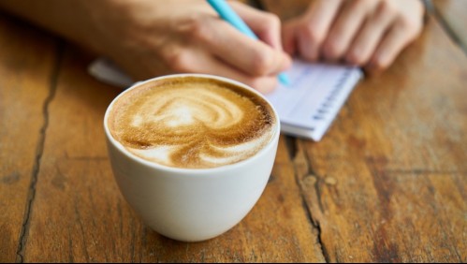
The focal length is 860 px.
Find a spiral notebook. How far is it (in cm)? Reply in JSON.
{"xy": [290, 99], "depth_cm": 64.7}
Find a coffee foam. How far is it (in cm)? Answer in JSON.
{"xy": [192, 122], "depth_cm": 48.9}
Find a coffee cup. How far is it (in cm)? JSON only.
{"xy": [192, 153], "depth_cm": 45.9}
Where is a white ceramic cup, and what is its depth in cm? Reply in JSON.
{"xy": [190, 186], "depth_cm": 44.6}
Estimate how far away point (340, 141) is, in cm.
61.3
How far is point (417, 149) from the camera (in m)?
0.609
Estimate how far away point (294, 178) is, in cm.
56.9
